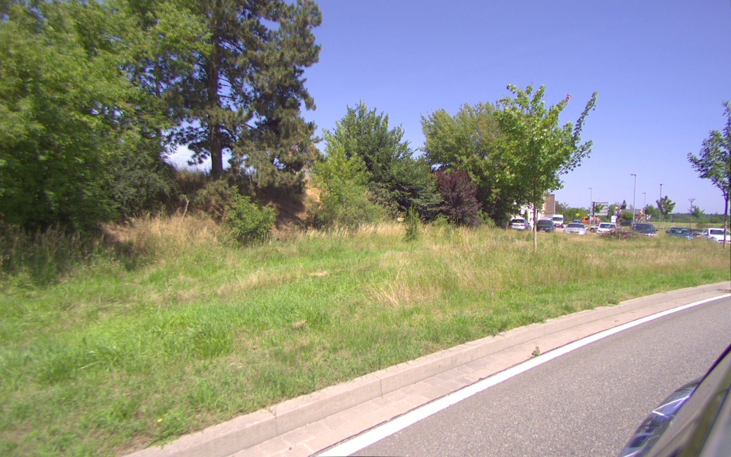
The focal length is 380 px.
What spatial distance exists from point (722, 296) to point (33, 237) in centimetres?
1532

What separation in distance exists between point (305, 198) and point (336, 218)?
2.54 metres

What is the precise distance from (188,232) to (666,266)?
1551cm

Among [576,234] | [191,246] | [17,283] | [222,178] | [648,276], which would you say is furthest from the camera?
[576,234]

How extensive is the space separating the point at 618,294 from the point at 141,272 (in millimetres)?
10122

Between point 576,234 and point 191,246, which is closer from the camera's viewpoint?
point 191,246

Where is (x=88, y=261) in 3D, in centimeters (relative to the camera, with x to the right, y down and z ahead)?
(-600, 79, 833)

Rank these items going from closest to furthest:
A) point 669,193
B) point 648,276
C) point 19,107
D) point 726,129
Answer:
point 19,107 → point 648,276 → point 726,129 → point 669,193

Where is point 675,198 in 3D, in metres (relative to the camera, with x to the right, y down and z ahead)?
(49.33, -3.84, 59.24)

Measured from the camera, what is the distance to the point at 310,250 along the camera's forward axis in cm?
1262

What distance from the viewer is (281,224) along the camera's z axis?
1584 cm

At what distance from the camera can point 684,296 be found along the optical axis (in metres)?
8.12

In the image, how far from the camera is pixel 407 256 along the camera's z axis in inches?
480

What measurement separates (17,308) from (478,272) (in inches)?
302

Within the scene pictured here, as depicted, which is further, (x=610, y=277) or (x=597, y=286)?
(x=610, y=277)

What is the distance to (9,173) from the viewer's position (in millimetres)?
6843

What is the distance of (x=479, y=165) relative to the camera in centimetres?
3740

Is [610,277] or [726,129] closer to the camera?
[610,277]

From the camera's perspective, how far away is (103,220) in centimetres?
884

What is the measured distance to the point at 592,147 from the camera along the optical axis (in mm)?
11489

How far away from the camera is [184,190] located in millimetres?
14067

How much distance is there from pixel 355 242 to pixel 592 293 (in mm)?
8934

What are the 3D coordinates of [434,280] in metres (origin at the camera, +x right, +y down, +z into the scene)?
(1.37, 1.01, 6.98)
